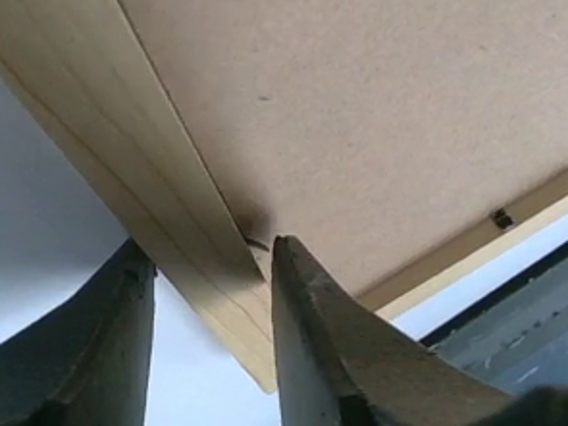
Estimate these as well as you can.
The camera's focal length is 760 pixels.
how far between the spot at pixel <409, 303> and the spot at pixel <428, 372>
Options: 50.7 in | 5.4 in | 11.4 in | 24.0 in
5.4 in

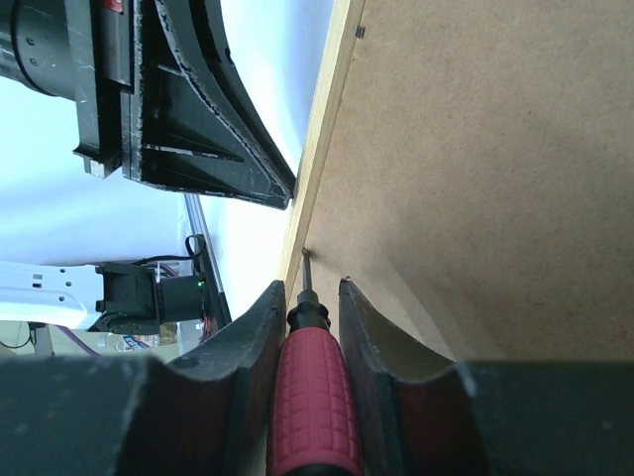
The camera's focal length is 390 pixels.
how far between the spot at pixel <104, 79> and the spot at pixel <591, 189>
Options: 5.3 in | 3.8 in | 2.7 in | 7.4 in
7.4 in

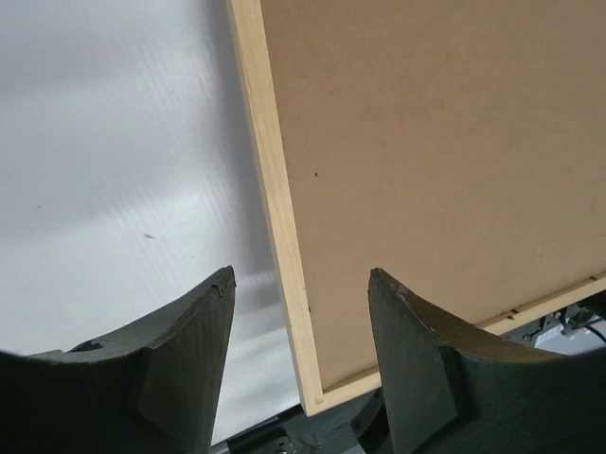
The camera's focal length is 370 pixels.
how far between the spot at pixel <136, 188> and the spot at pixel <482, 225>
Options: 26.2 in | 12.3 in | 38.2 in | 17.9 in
12.3 in

